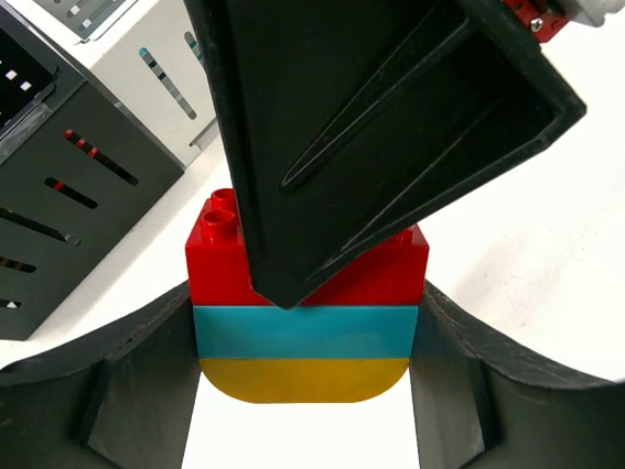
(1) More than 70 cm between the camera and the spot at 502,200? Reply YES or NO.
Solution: NO
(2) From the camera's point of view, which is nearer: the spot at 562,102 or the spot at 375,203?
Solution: The spot at 562,102
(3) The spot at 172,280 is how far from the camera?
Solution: Approximately 34.2 cm
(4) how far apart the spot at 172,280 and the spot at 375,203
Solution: Approximately 28.3 cm
